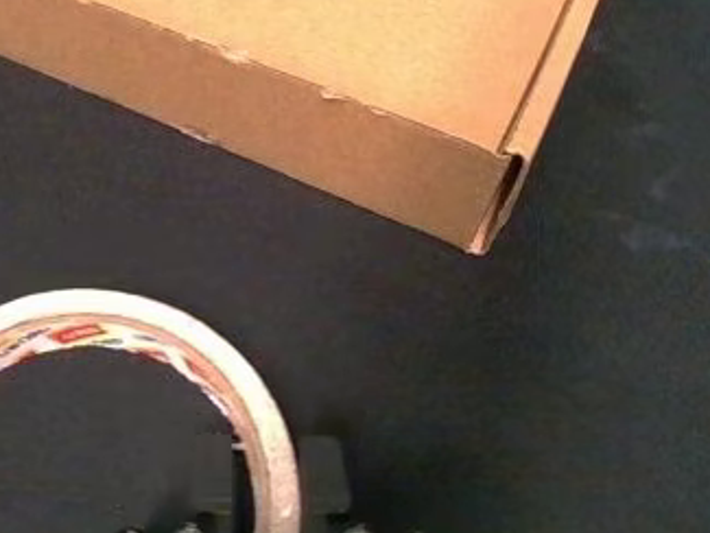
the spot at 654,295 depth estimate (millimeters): 220
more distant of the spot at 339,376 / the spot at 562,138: spot at 562,138
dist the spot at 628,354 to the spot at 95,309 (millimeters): 123
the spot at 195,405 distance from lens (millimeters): 191
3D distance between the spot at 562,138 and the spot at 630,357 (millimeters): 65
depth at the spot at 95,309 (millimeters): 187
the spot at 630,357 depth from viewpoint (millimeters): 210
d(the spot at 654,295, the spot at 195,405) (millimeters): 113
